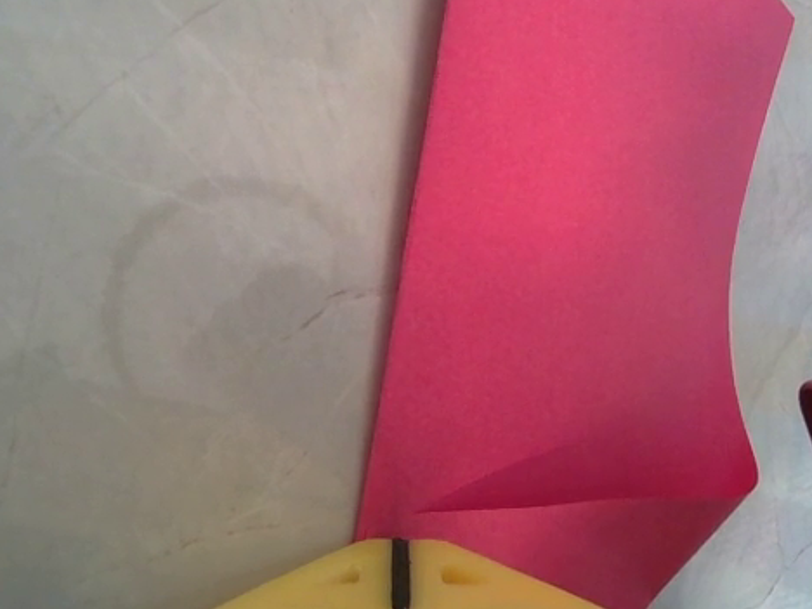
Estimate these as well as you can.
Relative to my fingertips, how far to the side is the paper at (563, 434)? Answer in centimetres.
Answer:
right by 2.8
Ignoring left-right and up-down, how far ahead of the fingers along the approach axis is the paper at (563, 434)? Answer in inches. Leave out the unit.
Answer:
1.1
